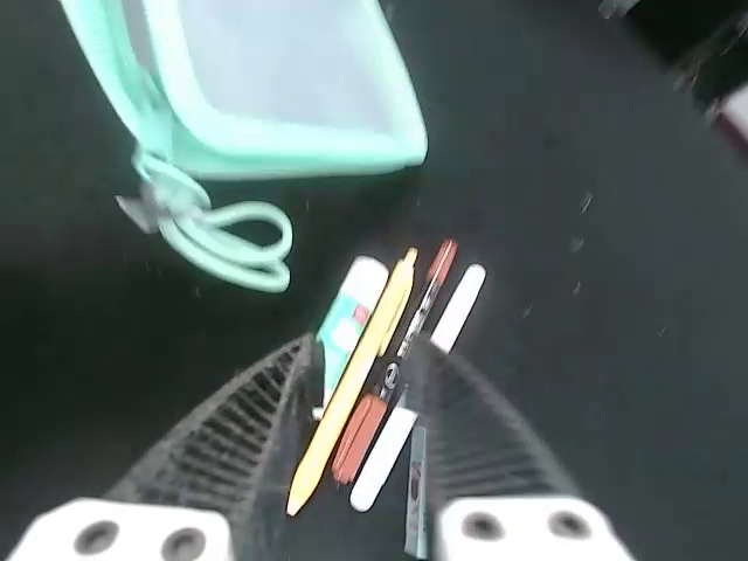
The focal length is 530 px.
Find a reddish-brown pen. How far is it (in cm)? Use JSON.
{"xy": [365, 421], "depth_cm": 24.9}
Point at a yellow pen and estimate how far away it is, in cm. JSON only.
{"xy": [375, 339], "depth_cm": 25.6}
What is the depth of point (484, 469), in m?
0.09
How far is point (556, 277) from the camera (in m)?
0.31
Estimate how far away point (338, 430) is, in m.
0.24
